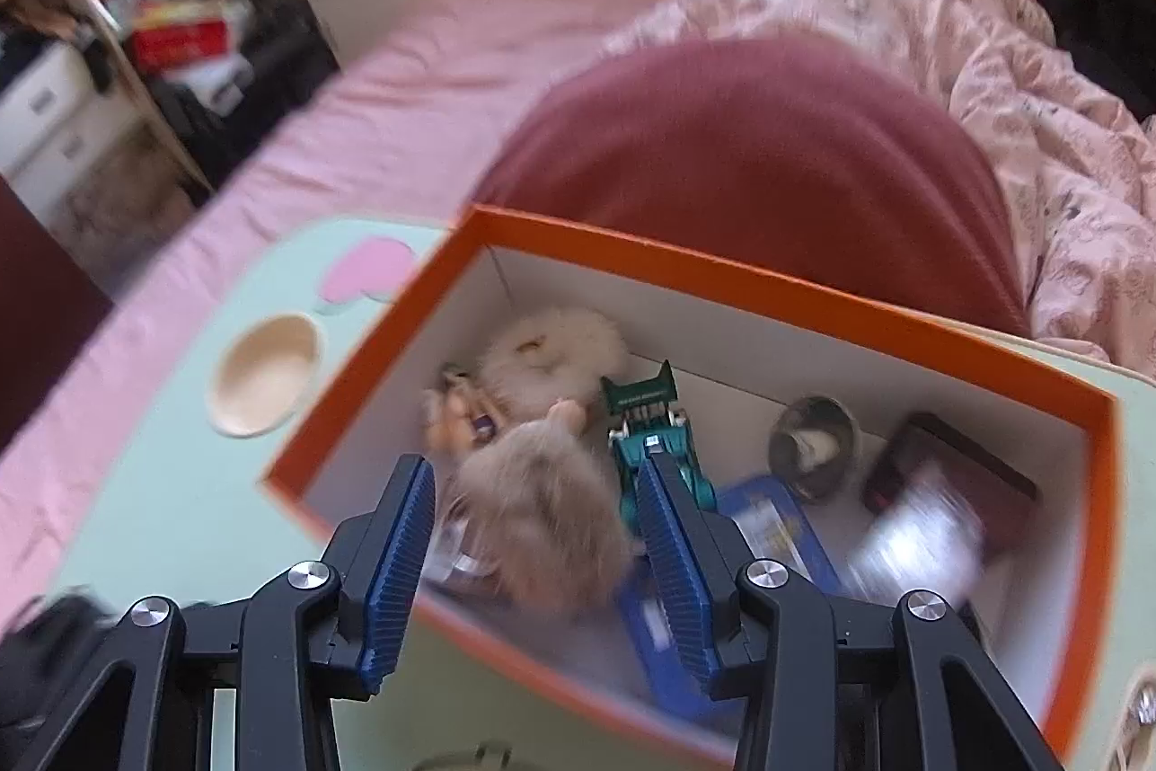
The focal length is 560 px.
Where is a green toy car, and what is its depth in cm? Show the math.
Position in the image: (651, 422)
Edges: (614, 459), (692, 432)
Size in the image = sqrt((692 - 614)^2 + (459 - 432)^2) = 83 px
Real size: about 2.9 cm
Depth = focal length * real size / size in the image = 560 * 2.9 / 83 = 19.6 cm
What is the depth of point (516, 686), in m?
0.161
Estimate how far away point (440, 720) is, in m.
0.157
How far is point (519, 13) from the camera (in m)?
0.940
